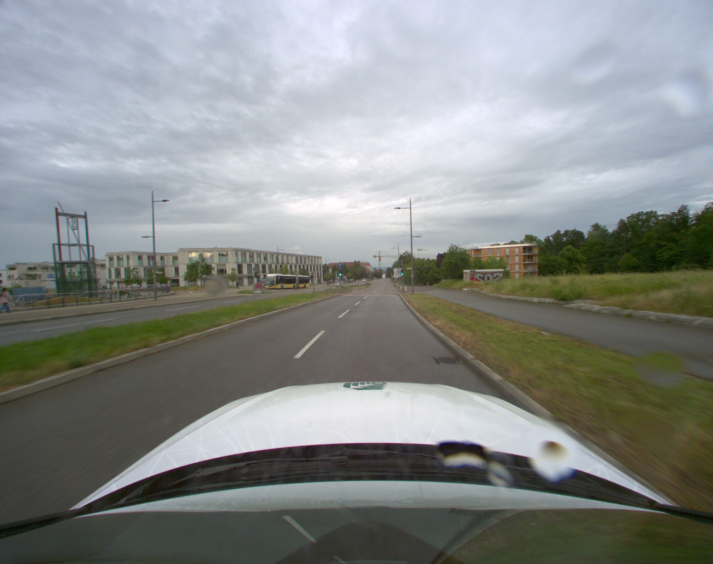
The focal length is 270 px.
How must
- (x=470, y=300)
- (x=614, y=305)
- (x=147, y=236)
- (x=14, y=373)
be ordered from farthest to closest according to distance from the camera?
(x=147, y=236)
(x=470, y=300)
(x=614, y=305)
(x=14, y=373)

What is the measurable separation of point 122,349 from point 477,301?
14513 millimetres

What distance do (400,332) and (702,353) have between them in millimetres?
5642

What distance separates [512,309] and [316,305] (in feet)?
34.5

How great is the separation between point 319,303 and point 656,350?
15.2 meters

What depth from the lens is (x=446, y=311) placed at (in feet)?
37.1

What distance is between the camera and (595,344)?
520 centimetres

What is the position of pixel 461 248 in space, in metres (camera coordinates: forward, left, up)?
(46.42, -17.39, 5.48)

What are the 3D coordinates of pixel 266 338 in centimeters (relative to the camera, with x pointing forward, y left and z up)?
(721, 257, -154)

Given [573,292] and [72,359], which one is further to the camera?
[573,292]

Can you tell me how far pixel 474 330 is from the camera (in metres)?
7.31

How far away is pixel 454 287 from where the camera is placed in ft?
125

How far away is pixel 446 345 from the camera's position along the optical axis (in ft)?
20.2

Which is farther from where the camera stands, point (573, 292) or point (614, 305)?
point (573, 292)

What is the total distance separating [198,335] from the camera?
7367 millimetres

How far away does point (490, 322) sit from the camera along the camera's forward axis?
26.8 ft

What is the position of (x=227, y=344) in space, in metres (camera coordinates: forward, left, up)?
(6.49, 3.26, -1.53)

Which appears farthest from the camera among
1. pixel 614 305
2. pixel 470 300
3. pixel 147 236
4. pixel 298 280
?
pixel 298 280

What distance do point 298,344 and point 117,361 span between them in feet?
11.0

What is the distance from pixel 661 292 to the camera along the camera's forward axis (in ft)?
27.1

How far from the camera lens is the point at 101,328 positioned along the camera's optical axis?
7.27 metres

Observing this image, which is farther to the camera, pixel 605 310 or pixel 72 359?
pixel 605 310

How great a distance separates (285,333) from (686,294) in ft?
37.0
